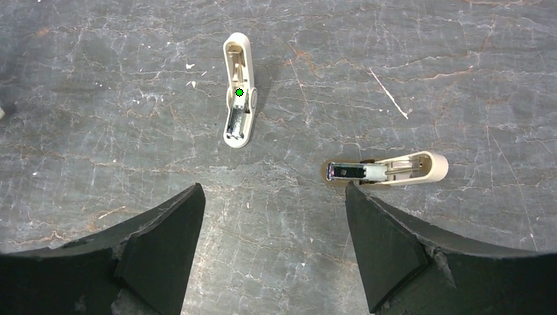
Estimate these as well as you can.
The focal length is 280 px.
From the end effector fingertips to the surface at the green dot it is 18 centimeters.
